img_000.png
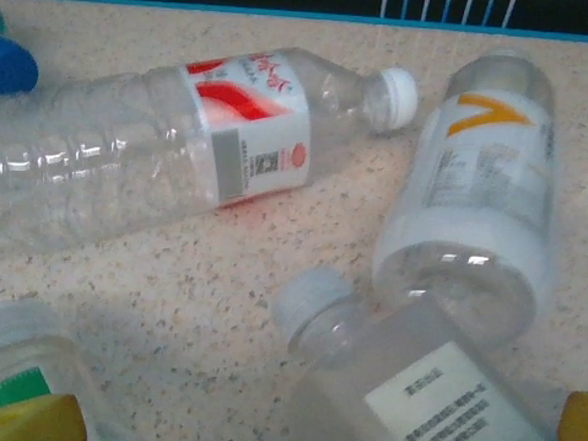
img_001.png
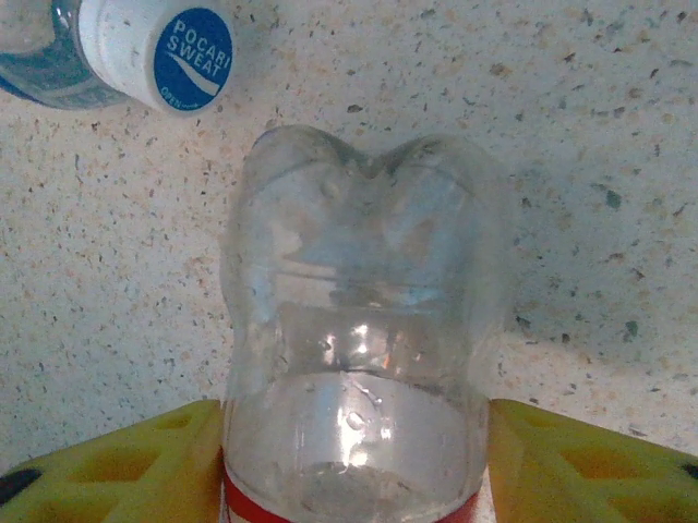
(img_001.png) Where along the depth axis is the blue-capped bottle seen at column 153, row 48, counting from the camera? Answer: Its depth is about 93 millimetres.
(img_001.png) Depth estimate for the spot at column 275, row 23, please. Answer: Close to 129 millimetres.
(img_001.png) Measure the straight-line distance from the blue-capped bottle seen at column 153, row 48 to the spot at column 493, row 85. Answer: Close to 81 millimetres.
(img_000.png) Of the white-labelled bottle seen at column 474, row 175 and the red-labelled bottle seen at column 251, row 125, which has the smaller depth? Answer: The white-labelled bottle sits closer.
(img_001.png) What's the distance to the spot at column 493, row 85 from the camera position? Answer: Somewhere near 107 millimetres.
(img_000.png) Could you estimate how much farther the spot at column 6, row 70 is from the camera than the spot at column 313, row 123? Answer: By about 53 millimetres.
